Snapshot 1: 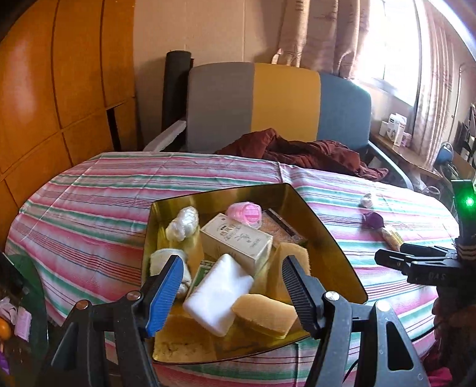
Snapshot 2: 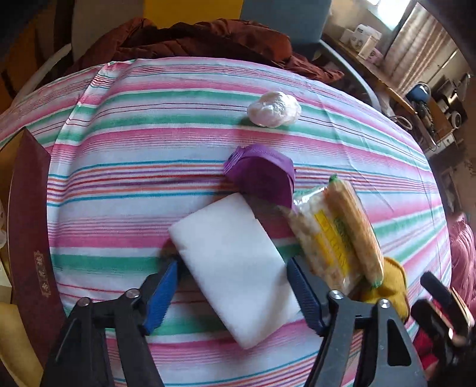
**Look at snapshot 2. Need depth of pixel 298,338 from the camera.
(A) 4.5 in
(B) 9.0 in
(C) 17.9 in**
(A)

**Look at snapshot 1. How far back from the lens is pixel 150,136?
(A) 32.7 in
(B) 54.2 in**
(B)

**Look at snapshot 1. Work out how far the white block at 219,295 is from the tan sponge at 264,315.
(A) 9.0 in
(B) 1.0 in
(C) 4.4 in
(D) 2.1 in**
(D)

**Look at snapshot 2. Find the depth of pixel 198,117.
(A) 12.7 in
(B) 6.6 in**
(B)

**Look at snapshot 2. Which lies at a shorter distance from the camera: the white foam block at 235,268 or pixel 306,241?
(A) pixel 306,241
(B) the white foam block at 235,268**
(B)

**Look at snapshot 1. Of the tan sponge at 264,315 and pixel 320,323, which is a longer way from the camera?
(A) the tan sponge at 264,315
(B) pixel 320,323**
(A)

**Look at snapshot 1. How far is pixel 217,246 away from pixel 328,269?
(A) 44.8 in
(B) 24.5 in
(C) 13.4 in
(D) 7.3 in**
(D)

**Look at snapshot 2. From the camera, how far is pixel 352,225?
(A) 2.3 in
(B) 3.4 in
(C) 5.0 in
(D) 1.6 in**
(C)

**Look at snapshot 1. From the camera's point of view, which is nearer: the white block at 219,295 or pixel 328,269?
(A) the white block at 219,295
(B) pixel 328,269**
(A)

